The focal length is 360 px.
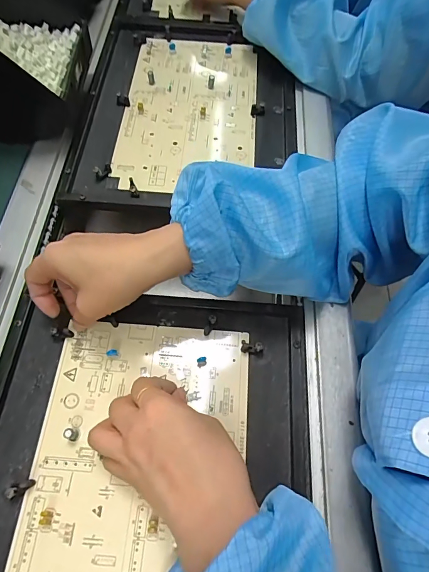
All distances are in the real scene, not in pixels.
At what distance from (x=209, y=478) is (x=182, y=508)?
24 millimetres

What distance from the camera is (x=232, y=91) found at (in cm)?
49.8

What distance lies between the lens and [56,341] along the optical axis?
0.343 m

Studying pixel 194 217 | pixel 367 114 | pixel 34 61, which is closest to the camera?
pixel 194 217

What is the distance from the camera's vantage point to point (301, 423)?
316mm

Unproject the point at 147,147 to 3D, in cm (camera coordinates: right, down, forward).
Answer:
(-8.4, -17.3, 45.2)

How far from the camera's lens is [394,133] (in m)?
0.291

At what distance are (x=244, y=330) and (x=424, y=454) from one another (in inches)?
7.79

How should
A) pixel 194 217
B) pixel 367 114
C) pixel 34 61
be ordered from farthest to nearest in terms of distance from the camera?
pixel 34 61 → pixel 367 114 → pixel 194 217

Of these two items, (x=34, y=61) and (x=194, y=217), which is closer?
(x=194, y=217)

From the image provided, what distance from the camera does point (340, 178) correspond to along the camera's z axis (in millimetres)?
293

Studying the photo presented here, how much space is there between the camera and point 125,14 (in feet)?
1.787

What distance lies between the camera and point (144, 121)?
0.470 meters

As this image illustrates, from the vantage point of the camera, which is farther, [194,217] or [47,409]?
[47,409]

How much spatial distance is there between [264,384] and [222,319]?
7.3 cm

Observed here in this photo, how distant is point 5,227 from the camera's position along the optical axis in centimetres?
38.6

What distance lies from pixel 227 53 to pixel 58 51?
0.777 ft

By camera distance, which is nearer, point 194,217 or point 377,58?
point 194,217

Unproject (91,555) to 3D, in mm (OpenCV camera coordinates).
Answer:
(-93, 203, 273)

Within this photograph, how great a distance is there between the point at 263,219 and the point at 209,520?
207 mm

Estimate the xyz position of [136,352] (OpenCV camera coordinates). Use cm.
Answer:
(-7.4, 6.3, 34.2)

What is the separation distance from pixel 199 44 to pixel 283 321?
1.447 ft

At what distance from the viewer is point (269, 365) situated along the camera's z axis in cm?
34.2
